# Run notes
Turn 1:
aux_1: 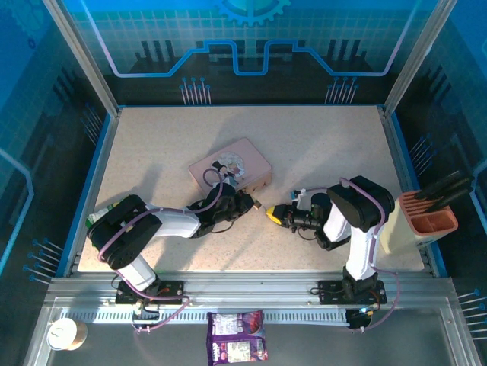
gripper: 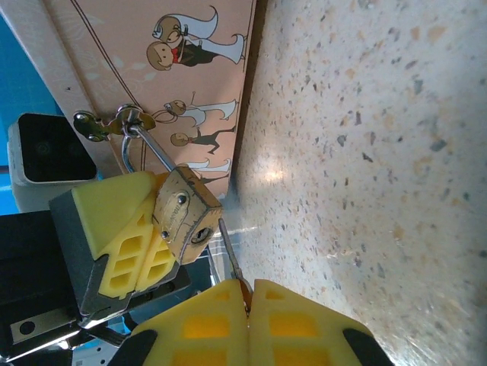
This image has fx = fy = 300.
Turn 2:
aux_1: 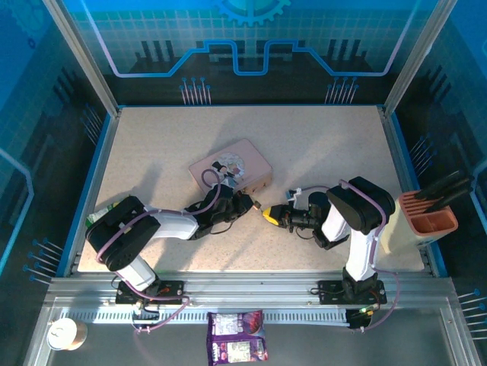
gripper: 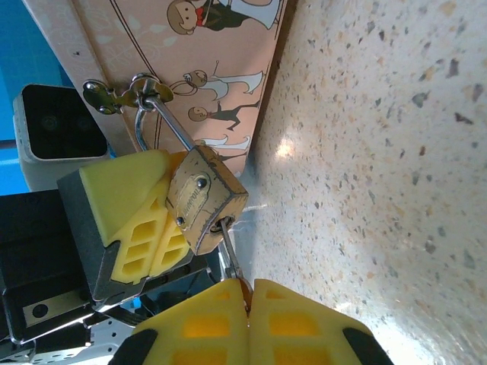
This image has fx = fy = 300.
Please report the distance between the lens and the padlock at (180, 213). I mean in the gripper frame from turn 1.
0.114 meters

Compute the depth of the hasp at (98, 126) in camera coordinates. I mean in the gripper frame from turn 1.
0.141 meters

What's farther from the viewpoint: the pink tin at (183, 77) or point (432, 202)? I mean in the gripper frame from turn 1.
the pink tin at (183, 77)

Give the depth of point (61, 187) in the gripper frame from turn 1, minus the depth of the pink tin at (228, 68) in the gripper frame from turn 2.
0.046 meters

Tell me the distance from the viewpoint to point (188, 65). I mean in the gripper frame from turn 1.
0.125 meters

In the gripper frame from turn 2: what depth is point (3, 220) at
0.135 meters

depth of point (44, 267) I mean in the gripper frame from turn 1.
0.151 meters

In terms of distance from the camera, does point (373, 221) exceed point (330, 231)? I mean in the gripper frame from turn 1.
no

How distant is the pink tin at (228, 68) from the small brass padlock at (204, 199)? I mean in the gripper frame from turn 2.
0.068 meters

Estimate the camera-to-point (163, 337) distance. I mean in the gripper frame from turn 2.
0.061 meters

